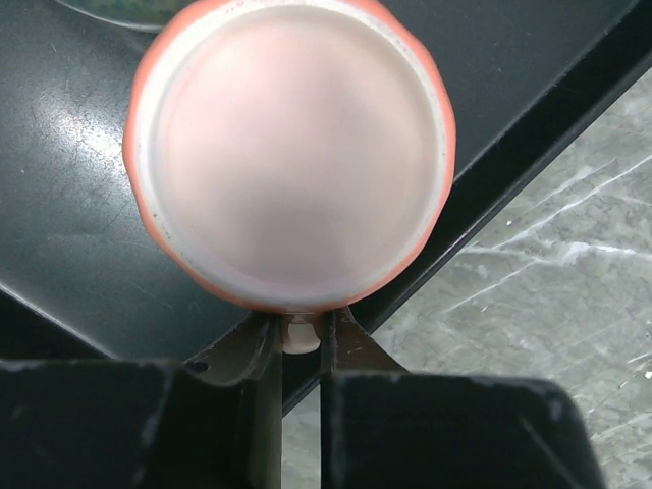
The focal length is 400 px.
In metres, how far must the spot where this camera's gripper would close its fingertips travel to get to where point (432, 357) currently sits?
0.114

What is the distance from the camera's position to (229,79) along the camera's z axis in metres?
0.094

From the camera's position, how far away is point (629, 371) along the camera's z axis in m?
0.261

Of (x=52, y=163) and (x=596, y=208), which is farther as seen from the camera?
(x=596, y=208)

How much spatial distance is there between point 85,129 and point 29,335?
3.76 inches

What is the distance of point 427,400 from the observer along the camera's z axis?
0.033 meters

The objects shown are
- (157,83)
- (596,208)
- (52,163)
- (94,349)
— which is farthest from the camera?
(596,208)

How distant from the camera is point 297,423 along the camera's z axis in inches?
1.99

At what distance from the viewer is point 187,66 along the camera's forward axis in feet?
0.299

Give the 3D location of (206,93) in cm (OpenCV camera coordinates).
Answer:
(-2.8, -3.6, 9.4)

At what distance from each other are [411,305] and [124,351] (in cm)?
14.7

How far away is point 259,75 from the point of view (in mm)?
94

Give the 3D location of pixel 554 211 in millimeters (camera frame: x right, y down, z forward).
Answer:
(124, -19, 213)

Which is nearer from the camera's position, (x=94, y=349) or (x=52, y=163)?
(x=52, y=163)

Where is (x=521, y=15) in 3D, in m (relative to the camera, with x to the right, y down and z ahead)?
(0.088, -0.104, 0.177)

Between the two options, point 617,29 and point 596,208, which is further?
point 596,208

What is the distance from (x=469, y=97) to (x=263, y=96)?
125 millimetres

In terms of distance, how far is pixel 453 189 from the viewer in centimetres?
19.4

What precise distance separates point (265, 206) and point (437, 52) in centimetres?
12.5

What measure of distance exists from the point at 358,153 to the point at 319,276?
0.033 m

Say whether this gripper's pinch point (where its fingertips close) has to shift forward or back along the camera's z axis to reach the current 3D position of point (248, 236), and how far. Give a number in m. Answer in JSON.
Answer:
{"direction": "back", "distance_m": 0.048}

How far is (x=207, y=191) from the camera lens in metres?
0.098

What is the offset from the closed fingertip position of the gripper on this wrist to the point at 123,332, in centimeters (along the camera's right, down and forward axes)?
(-9.1, 2.3, 4.1)

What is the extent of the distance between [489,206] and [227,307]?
0.433 feet

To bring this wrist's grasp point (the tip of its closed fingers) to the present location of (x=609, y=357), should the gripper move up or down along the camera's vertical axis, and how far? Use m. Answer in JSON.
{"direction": "down", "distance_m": 0.053}

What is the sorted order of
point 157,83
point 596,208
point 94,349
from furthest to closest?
point 596,208 > point 94,349 > point 157,83

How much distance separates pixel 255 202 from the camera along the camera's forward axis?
0.100 metres
